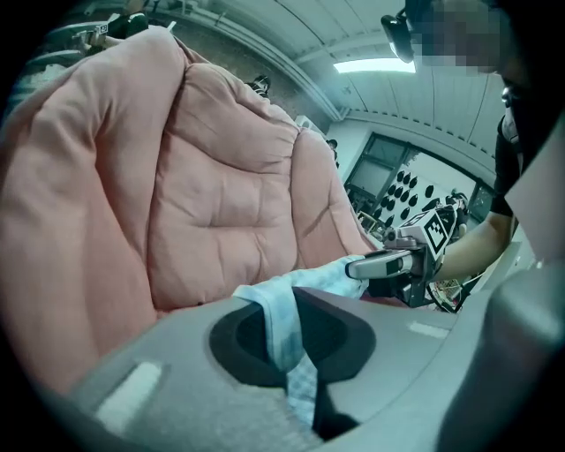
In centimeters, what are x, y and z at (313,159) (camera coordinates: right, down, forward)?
(10.0, -21.5, 43.8)

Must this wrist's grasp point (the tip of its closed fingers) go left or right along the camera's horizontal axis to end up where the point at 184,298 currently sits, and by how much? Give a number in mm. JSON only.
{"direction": "left", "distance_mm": 161}

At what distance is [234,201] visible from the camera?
0.275 meters

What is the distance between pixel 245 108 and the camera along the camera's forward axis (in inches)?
9.51

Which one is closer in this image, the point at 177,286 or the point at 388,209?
the point at 177,286

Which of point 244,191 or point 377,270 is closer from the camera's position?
point 377,270

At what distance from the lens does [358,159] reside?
2.957m

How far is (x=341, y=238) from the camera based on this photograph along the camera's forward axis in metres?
0.350

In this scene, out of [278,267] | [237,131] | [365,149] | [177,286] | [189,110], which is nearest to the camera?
[177,286]

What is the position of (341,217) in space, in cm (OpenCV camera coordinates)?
(17.0, -1.0, 38.8)

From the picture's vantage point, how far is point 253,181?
12.82 inches

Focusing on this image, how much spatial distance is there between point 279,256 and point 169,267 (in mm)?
253

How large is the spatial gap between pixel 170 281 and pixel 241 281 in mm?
139

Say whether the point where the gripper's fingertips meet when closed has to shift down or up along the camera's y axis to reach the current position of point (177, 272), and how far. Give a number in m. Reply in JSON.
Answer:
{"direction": "down", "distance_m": 0.022}

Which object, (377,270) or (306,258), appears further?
(306,258)

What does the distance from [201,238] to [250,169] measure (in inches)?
8.19

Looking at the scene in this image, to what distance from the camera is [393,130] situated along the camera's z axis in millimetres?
2118

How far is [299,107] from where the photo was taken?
257.9cm

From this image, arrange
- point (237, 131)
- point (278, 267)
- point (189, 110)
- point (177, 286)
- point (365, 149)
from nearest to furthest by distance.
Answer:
point (177, 286), point (189, 110), point (237, 131), point (278, 267), point (365, 149)

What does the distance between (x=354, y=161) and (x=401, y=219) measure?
67.53 inches

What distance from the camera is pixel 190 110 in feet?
0.576

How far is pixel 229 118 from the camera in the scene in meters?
0.228

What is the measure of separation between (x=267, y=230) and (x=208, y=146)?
0.775 ft

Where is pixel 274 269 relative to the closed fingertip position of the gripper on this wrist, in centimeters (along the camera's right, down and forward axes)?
(-3.5, 7.6, 23.3)

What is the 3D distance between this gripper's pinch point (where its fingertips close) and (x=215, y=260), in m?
0.173

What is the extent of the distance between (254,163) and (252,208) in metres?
0.118

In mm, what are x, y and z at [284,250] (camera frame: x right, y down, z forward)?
(-1, 82, 367)
